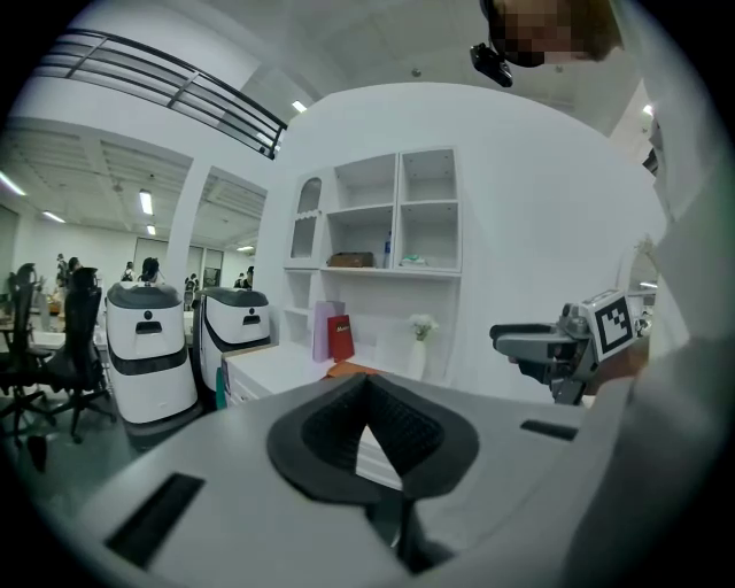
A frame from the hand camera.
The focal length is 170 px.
Please tell me the depth of the box located at (346, 369) as seen from the camera. (Unit: cm) Format: JSON
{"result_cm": 69.3}
How far away from the viewer does point (478, 380) sit? (Unit: cm) Format: JSON
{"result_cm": 78.2}
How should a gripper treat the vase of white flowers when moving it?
Gently, keeping it upright
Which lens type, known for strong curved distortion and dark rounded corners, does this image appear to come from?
Fisheye
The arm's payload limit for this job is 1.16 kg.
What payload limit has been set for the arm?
The arm's payload limit is 1.16 kg.
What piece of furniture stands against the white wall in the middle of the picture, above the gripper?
A white shelving unit
